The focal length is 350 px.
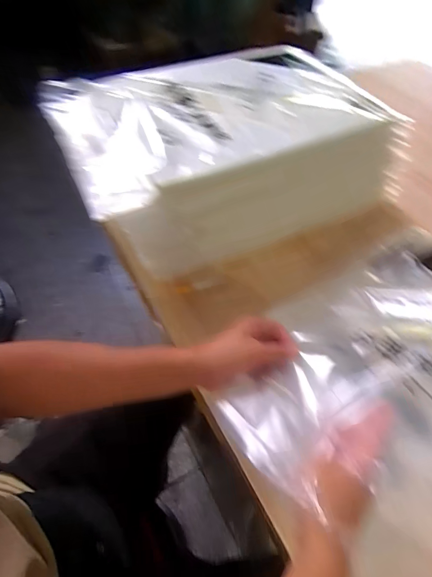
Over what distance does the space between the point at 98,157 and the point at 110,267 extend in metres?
1.045

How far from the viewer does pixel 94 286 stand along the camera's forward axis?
4.840 ft

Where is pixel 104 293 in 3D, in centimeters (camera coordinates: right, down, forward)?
(-46.3, 2.0, 145.1)

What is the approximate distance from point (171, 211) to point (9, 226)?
1512 mm

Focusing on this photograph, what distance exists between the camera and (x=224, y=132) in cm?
50.1

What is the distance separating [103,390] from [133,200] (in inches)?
8.90

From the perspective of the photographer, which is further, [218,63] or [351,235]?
[351,235]

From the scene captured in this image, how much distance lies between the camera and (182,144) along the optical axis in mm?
472

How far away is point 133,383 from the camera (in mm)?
401

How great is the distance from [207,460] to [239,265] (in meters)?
0.836

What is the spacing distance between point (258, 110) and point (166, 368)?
1.358ft

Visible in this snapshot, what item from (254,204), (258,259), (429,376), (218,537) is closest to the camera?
(429,376)

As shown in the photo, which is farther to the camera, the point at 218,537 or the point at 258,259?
the point at 218,537

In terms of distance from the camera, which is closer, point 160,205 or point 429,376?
point 429,376

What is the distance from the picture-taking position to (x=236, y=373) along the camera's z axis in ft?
1.319

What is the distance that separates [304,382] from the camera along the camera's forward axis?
403 mm

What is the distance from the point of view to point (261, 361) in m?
0.402

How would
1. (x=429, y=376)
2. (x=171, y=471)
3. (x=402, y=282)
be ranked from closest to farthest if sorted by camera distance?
1. (x=429, y=376)
2. (x=402, y=282)
3. (x=171, y=471)

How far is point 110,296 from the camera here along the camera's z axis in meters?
1.448

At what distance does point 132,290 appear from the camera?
4.766 feet

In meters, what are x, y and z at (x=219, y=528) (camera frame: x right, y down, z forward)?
(0.011, 0.691, 1.008)

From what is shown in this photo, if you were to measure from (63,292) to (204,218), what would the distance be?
1.205m

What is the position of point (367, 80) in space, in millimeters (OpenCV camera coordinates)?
(445, -609, 1027)
